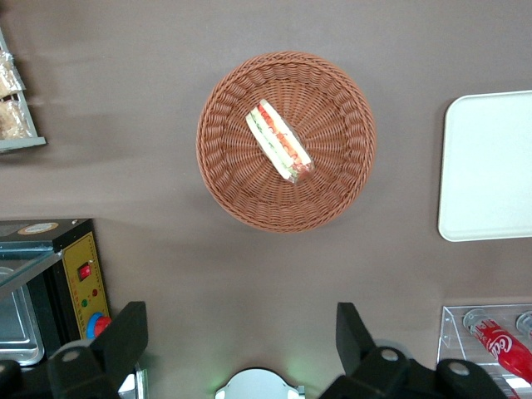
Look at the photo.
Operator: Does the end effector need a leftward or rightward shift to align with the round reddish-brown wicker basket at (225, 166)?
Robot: left
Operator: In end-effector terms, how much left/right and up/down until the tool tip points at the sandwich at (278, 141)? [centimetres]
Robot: 3.0 to the right, then 9.1 up
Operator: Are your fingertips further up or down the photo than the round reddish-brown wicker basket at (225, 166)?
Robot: down
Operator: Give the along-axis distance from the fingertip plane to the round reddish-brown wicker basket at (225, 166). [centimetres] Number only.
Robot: 43.1
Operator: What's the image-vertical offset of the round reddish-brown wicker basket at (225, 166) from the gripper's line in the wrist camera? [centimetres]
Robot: 4.9 up
